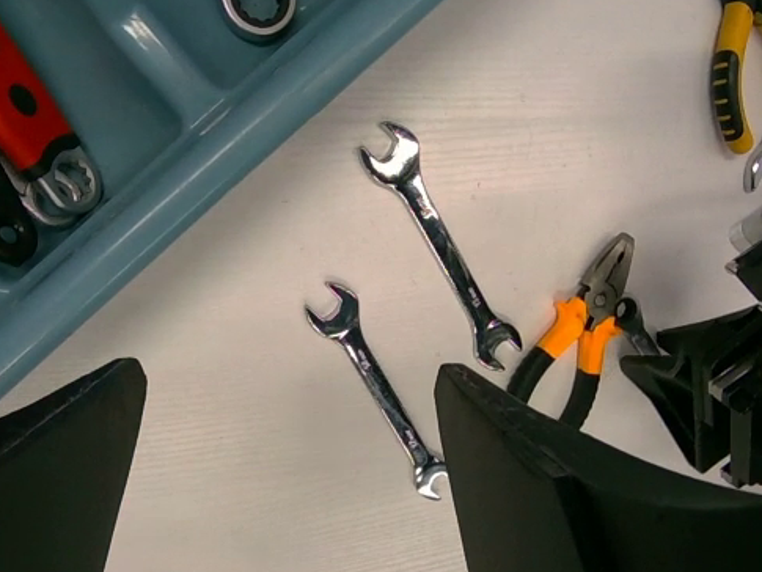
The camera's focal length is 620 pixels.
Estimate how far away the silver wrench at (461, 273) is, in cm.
35.7
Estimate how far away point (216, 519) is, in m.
0.345
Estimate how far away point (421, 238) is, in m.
0.339
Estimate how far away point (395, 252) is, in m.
0.337
